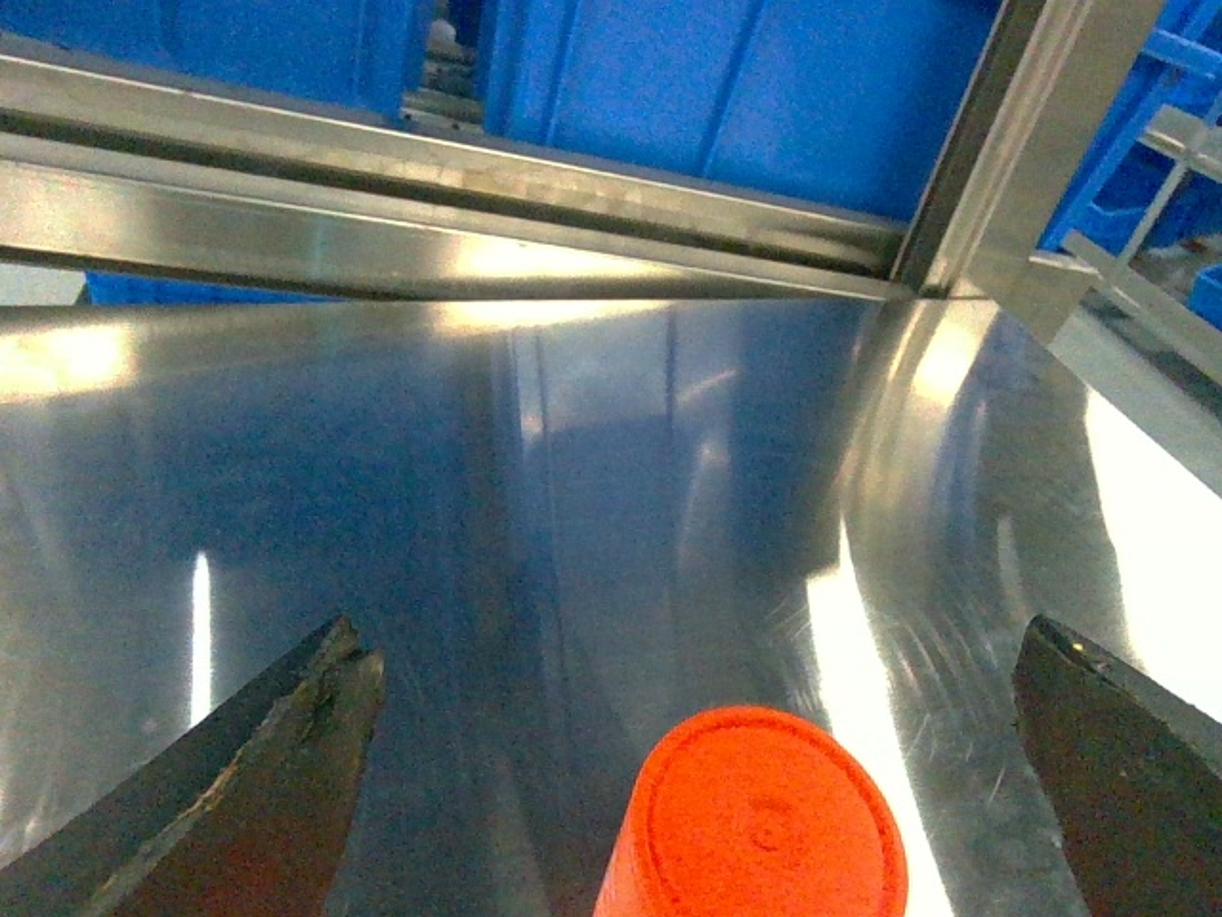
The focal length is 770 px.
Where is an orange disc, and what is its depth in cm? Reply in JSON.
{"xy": [757, 820], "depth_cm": 12.5}
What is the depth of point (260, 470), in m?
0.301
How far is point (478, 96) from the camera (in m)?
0.494
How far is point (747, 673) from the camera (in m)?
0.262
